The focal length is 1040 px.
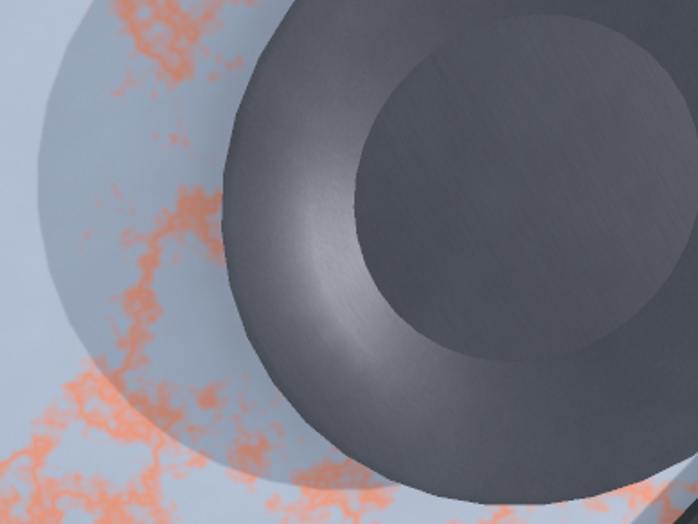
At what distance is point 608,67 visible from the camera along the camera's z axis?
0.31 metres

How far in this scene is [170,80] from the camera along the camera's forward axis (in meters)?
0.29

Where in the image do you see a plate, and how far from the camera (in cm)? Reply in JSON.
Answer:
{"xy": [545, 180], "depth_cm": 31.1}

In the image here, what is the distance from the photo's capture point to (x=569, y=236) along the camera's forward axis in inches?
12.50

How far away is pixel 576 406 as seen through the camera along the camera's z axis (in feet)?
1.07

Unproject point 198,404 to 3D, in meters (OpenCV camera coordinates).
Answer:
(-0.046, 0.044, 0.315)

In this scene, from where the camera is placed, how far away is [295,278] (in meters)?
0.30

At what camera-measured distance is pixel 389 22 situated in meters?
0.28

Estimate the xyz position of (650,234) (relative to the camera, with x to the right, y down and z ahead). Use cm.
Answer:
(8.9, -0.8, 32.2)

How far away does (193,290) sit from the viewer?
0.31 metres

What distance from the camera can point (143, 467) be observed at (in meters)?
0.32
